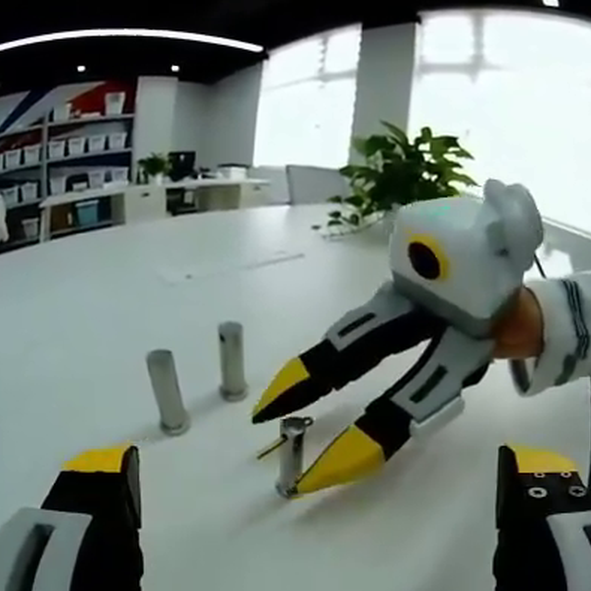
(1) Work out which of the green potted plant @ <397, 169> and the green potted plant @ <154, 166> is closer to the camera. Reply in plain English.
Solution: Between the green potted plant @ <154, 166> and the green potted plant @ <397, 169>, the nearer to the camera turns out to be the green potted plant @ <397, 169>.
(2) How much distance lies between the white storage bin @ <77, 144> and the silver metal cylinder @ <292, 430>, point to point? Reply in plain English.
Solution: Going straight from the white storage bin @ <77, 144> to the silver metal cylinder @ <292, 430> covers 547.5cm.
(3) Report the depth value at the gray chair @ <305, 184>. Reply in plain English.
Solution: The range from the camera to the gray chair @ <305, 184> is 144.3cm.
